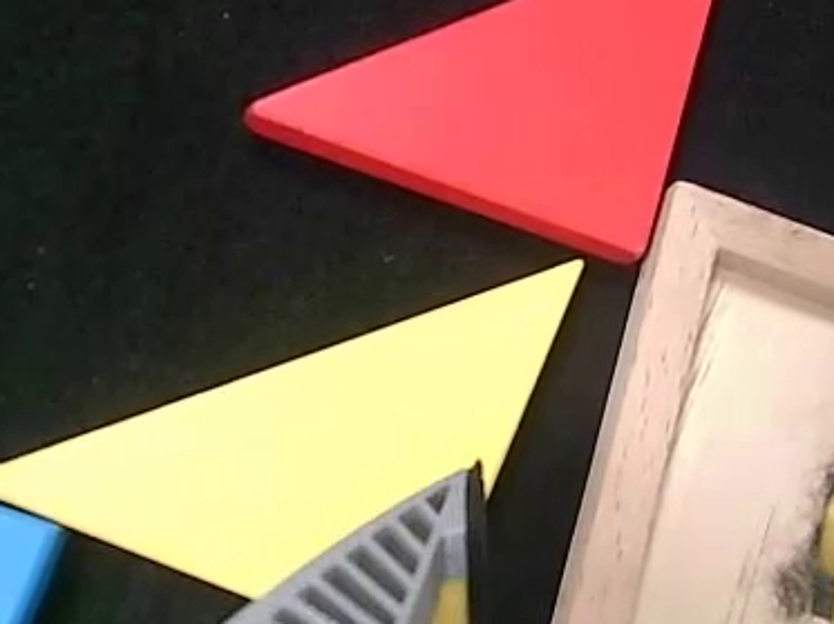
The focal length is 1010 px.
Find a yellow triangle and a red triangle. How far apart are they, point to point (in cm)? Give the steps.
Yellow triangle: at (233, 481), depth ≈ 14.7 cm
Red triangle: at (526, 112), depth ≈ 16.6 cm
Offset in the image plane ≈ 7.1 cm
Depth offset = 16.6 − 14.7 = 1.9 cm
Straight-line distance = √(offset in the image plane² + depth offset²) = √(7.1² + 1.9²) = 7.3 cm
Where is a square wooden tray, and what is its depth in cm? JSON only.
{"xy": [785, 347], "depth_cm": 17.4}
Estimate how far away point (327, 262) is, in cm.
16.2
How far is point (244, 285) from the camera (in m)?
0.159
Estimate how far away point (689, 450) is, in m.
0.167
